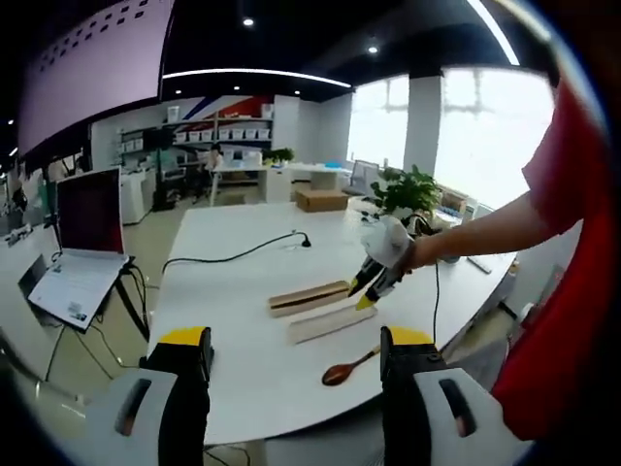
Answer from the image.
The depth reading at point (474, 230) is 0.254 m.
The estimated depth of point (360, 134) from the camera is 3.967 m.
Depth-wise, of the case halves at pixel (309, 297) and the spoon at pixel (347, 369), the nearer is the spoon.
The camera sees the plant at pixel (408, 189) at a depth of 1.025 m.
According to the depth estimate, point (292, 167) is 3.184 m from the camera.
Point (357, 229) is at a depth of 1.019 m.
